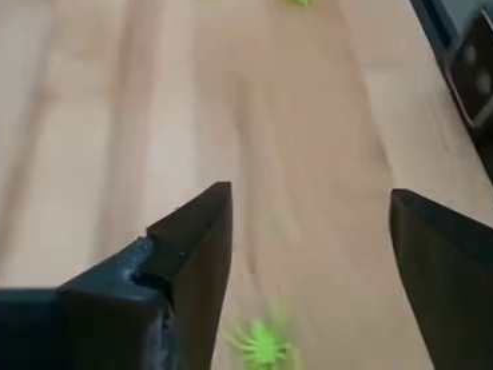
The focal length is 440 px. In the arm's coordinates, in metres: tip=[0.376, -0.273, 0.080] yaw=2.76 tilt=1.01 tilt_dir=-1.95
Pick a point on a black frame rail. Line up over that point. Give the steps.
Black frame rail: at (425, 11)
Where the gripper would land: (296, 304)
Error right in the picture: about 0.090 m
Error up in the picture: about 0.177 m
Picture right, in the arm's axes = (cos(yaw), sin(yaw)) = (cos(2.76), sin(2.76)) = (-0.928, 0.372)
Picture up, in the arm's axes = (-sin(yaw), cos(yaw)) = (-0.372, -0.928)
Move = error right * picture right + error up * picture up = 0.090 * (-0.928, 0.372) + 0.177 * (-0.372, -0.928) = (-0.149, -0.131) m
New position = tip + move = (0.376, -0.273) + (-0.149, -0.131) = (0.227, -0.404) m
Length of the move = sqrt((-0.149)^2 + (-0.131)^2) = 0.198 m
Lined up to begin with (within 0.02 m)? 0.198 >= 0.02, so no
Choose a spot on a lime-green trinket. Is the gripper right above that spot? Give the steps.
Lime-green trinket: at (262, 345)
Where the gripper would land: (296, 304)
Error right in the picture: about -0.013 m
Error up in the picture: about -0.017 m
Picture right, in the arm's axes = (cos(yaw), sin(yaw)) = (cos(2.76), sin(2.76)) = (-0.928, 0.372)
Picture up, in the arm's axes = (-sin(yaw), cos(yaw)) = (-0.372, -0.928)
Move = error right * picture right + error up * picture up = -0.013 * (-0.928, 0.372) + (-0.017) * (-0.372, -0.928) = (0.018, 0.011) m
New position = tip + move = (0.376, -0.273) + (0.018, 0.011) = (0.394, -0.262) m
Length of the move = sqrt(0.018^2 + 0.011^2) = 0.021 m
Lined up (within 0.02 m)? 0.021 >= 0.02, so no
